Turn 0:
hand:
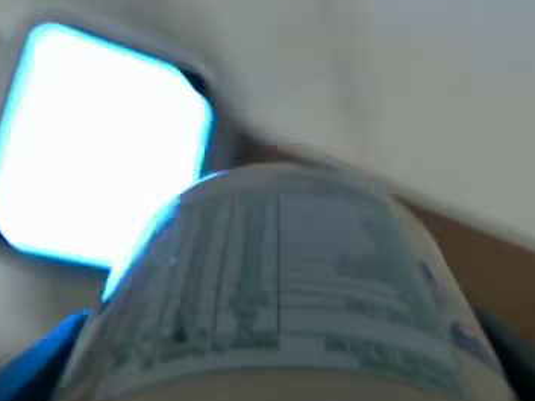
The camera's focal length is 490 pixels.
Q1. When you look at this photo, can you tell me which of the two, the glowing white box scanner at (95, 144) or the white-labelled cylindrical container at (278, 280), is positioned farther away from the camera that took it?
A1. the glowing white box scanner

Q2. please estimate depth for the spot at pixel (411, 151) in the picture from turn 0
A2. about 0.336 m

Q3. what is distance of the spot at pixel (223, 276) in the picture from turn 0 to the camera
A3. about 0.070 m

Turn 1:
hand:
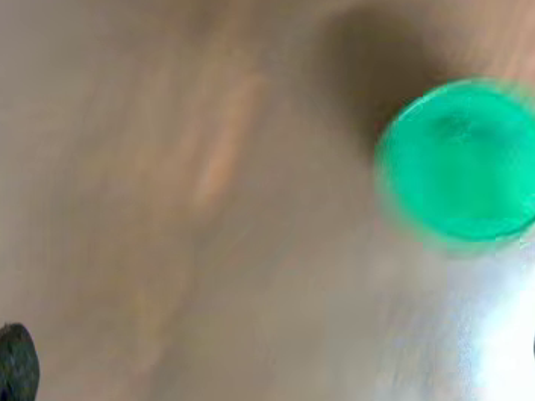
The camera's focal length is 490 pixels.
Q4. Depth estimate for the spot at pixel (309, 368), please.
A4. about 0.310 m

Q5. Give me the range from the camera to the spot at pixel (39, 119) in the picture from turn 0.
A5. about 0.169 m

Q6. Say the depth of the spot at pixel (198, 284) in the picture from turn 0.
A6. about 0.070 m

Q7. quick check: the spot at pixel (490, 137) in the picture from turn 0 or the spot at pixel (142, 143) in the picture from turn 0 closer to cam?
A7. the spot at pixel (142, 143) in the picture from turn 0

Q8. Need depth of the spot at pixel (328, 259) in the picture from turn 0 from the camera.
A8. about 0.073 m

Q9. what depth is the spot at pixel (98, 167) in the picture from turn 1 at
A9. about 0.335 m

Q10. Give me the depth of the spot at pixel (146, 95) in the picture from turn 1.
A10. about 0.321 m

